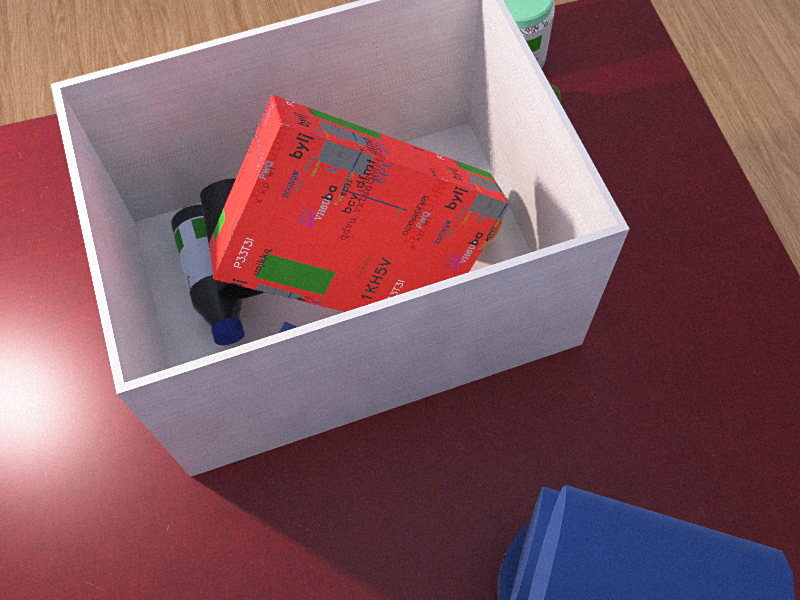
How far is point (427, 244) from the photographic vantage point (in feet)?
2.54

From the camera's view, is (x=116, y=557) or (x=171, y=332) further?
(x=171, y=332)

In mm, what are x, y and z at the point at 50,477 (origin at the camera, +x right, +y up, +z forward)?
(-328, -167, 812)

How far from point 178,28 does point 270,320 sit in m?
1.22

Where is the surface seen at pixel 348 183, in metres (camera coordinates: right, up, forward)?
(-0.043, 0.097, 0.717)

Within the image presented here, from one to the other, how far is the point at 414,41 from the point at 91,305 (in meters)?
0.42

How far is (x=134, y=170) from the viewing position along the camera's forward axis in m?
0.86

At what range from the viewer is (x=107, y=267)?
0.69m

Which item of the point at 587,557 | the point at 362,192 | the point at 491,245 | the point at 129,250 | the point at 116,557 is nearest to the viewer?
the point at 587,557

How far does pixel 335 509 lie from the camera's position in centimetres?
79.3

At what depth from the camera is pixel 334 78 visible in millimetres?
846

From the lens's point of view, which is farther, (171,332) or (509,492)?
(171,332)

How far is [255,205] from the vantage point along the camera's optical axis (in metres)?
0.71

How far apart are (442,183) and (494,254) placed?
0.610 ft

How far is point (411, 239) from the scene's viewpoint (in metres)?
0.77

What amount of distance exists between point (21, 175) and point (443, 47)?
1.617ft

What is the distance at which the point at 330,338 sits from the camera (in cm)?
65.3
